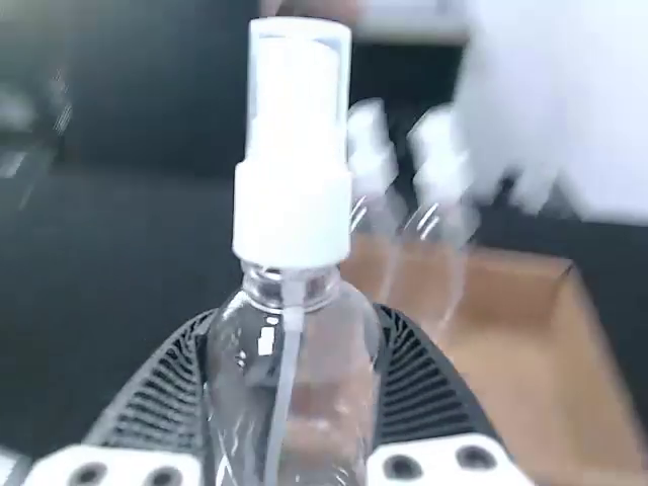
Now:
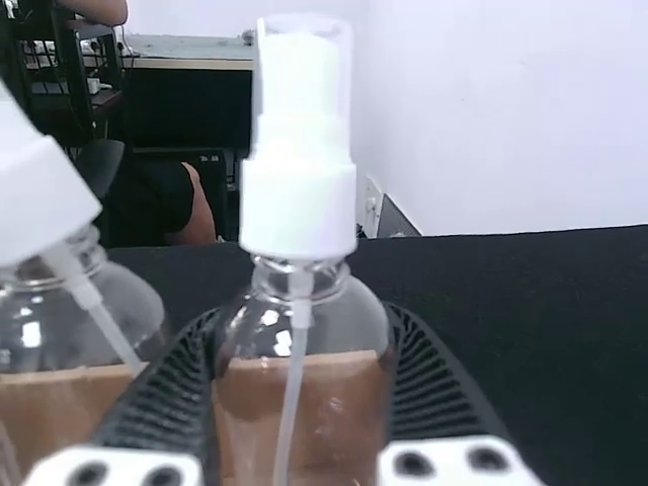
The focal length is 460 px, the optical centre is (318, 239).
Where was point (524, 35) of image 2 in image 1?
out of view
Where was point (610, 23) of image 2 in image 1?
out of view
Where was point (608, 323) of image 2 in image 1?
out of view
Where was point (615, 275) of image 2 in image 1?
out of view
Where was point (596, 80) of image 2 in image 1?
out of view
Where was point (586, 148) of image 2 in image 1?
out of view
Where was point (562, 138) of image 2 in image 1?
out of view
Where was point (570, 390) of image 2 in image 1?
out of view
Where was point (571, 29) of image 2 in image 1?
out of view
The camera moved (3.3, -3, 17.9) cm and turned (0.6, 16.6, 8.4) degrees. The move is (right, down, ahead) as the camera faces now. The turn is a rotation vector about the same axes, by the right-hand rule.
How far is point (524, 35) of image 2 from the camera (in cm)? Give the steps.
In image 1: out of view, so can't triangulate
Depth ~ 68.4 cm
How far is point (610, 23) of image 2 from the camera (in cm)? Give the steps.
In image 1: out of view, so can't triangulate
Depth ~ 53.7 cm
